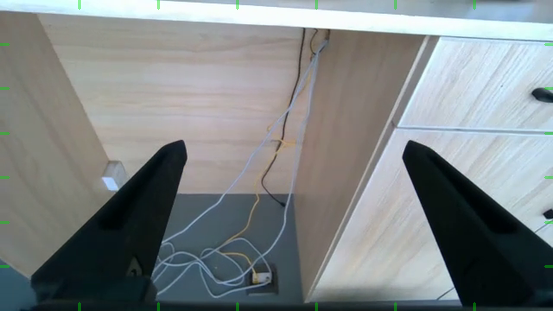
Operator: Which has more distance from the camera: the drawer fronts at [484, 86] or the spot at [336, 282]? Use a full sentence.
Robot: Of the spot at [336, 282] and the drawer fronts at [484, 86], the one farther from the camera is the spot at [336, 282].
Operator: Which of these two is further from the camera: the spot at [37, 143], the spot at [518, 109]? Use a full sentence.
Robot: For the spot at [37, 143] versus the spot at [518, 109], the deeper object is the spot at [37, 143].
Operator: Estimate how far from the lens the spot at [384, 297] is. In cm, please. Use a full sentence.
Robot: From the lens, the spot at [384, 297] is about 95.6 cm away.
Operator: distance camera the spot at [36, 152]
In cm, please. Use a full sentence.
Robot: The range from the camera to the spot at [36, 152] is 81.2 cm.
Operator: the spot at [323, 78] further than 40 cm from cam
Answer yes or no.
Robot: yes
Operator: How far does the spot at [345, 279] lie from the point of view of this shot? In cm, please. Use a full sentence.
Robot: From the viewpoint of this photo, the spot at [345, 279] is 84.4 cm away.
